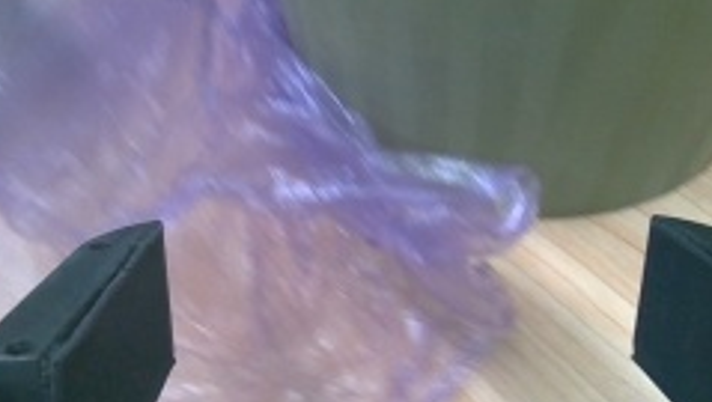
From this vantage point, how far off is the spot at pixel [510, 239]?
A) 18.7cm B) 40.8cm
A
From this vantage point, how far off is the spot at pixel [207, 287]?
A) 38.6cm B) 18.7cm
B
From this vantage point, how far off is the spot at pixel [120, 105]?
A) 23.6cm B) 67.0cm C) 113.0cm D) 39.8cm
A
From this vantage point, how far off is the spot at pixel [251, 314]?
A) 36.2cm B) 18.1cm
B
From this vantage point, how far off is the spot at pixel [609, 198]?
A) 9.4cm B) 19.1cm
B
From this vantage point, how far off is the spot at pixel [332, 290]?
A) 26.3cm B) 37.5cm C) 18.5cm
C
